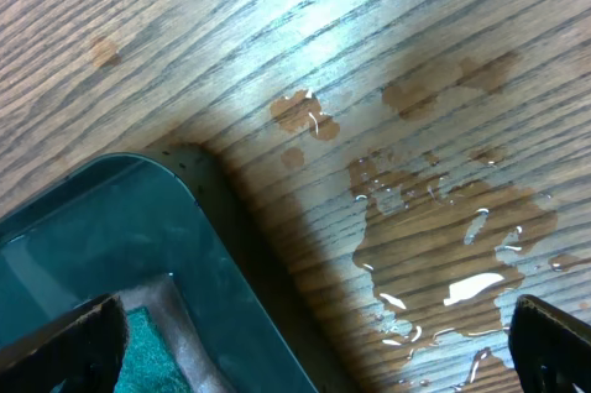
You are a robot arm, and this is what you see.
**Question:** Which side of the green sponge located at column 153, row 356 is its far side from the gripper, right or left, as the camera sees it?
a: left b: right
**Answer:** a

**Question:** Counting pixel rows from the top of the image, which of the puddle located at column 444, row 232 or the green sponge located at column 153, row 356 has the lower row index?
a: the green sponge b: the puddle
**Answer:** b

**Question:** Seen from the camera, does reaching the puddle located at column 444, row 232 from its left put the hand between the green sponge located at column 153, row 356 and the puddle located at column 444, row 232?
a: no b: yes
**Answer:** b

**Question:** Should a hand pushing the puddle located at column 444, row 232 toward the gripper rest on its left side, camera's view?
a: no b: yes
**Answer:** a

